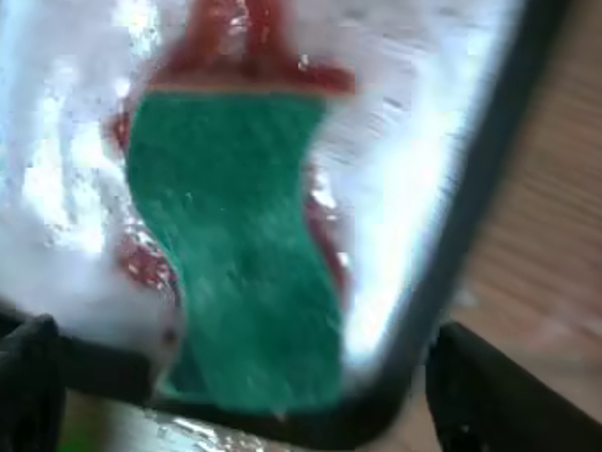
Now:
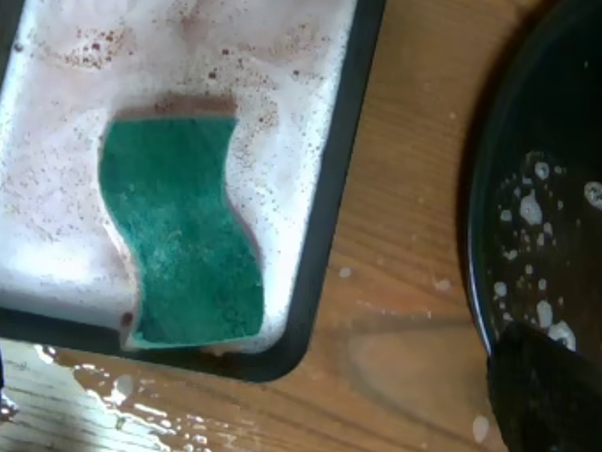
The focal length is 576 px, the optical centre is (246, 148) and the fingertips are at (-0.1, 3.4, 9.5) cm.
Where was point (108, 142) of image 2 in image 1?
[139, 123]
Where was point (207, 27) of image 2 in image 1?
out of view
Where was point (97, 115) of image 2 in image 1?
[125, 71]
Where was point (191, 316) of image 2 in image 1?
[242, 371]
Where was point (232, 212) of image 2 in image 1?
[309, 233]
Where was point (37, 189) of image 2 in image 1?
[44, 172]
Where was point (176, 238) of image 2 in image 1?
[225, 273]
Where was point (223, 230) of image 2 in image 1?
[294, 255]
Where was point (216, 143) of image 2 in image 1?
[294, 137]
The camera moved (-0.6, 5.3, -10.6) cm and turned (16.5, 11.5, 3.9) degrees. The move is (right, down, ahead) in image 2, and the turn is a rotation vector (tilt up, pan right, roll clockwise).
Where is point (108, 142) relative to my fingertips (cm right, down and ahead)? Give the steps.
Same point in image 1: (139, 123)
Lens distortion: small
Corrected for the turn = (139, 123) rotated by (-16.5, -11.5, -3.9) degrees = (11, 308)
Shift in y = 308 - 142 = 166 px
Pixels from centre = 308 - 148 = 160 px
Depth = (focal length × move down - pixels from centre × move ahead) / shift = (576 × 5.3 - 160 × (-10.6)) / 166 = (3052.8 - (-1696)) / 166 = 4748.8 / 166 = 28.6 cm
Right of the camera = (x - centre x) × depth / focal length = (108 - 246) × 28.6 / 576 = -6.9 cm
Down from the camera = (y - centre y) × depth / focal length = (142 - 148) × 28.6 / 576 = -0.3 cm
Offset = (right, down, depth) - fingertips = (-6.9, -0.3, 28.6) - (-0.1, 3.4, 9.5) = (-6.8, -3.7, 19.1) cm
Between the fingers? no
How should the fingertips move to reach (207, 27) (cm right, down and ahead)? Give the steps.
Same point in image 1: out of view, so can't triangulate
Depth by eye ≈ 31.0 cm
Right of the camera = (x - centre x) × depth / focal length = (207 - 246) × 31.0 / 576 = -2.1 cm
Down from the camera = (y - centre y) × depth / focal length = (27 - 148) × 31.0 / 576 = -6.5 cm
Offset = (right, down, depth) - fingertips = (-2.1, -6.5, 31.0) - (-0.1, 3.4, 9.5) = (-2.0, -9.9, 21.5) cm
Between the fingers? no
